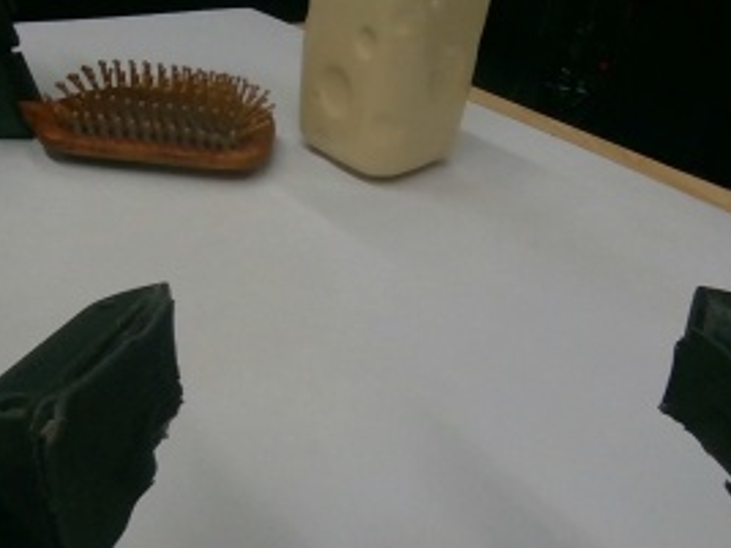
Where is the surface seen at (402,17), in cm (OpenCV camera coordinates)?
(1.8, -12.7, 29.6)

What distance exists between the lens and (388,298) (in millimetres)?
263

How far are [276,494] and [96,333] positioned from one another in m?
0.115

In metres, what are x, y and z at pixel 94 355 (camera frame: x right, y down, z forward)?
(-0.033, 0.010, 0.073)

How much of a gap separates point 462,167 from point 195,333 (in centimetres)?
22.8

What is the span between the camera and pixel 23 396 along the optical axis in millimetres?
63

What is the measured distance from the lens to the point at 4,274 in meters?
0.242

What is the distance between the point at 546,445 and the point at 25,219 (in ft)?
0.811

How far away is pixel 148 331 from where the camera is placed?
0.269 ft

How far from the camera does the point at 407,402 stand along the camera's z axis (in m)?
0.213

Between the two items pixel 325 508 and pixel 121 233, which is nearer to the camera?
pixel 325 508

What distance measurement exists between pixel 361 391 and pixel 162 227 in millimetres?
136

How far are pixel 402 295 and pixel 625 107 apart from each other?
1.553 meters

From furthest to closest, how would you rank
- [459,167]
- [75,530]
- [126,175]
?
[459,167] > [126,175] > [75,530]

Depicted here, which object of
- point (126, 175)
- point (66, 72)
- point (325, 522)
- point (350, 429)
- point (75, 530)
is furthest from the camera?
point (66, 72)

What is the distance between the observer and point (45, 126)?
32.2cm

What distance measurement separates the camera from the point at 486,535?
173mm

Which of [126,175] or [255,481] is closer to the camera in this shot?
[255,481]

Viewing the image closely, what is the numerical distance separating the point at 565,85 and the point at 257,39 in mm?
1495

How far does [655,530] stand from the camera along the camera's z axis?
7.17 inches

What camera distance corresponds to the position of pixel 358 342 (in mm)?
237

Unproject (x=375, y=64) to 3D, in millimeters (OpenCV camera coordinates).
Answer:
(5, -110, 312)

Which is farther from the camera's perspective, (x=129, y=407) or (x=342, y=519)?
(x=342, y=519)
